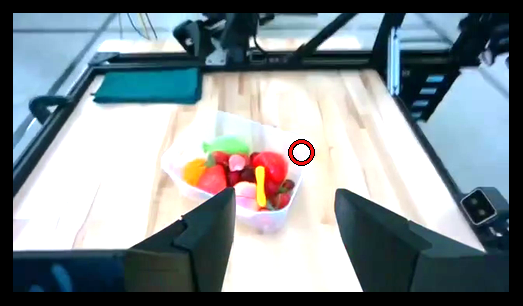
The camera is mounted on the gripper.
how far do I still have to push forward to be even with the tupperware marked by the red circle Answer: 0.355 m
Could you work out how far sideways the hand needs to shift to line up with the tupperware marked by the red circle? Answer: right 0.062 m
